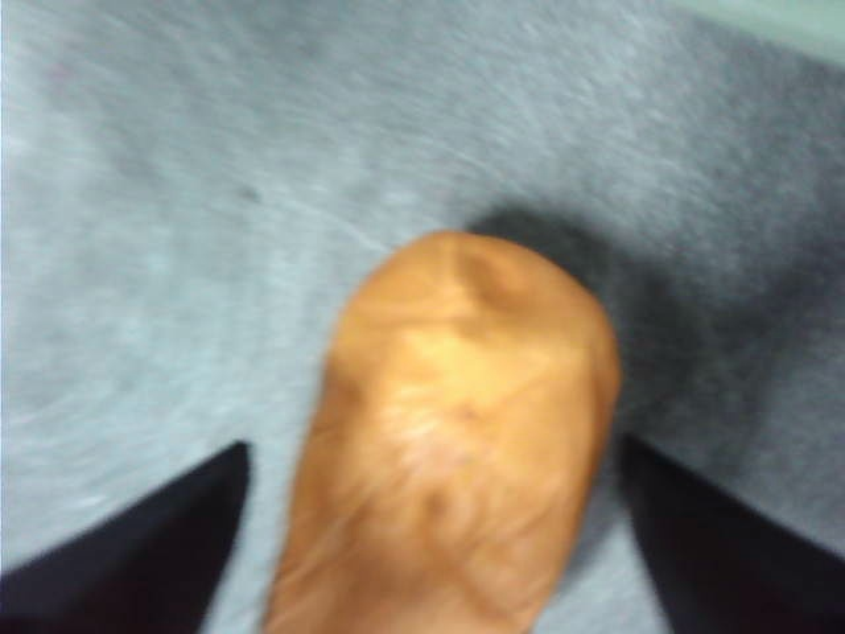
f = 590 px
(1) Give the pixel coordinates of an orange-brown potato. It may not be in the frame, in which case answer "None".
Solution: <456, 436>
